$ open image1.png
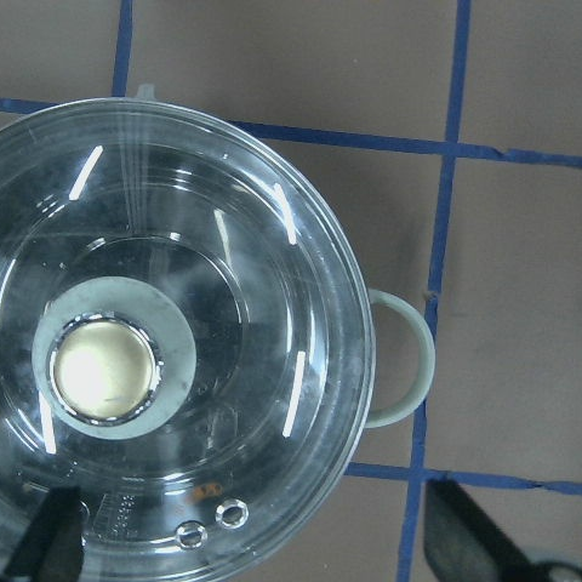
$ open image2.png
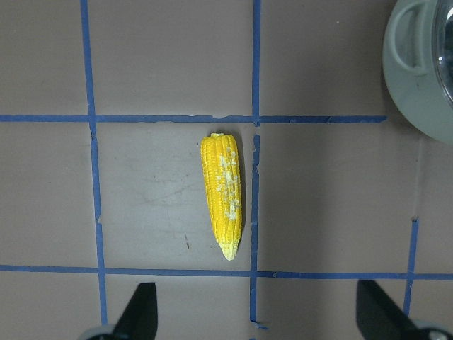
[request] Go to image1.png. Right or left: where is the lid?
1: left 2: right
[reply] 1
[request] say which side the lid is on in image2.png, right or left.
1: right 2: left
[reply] 1
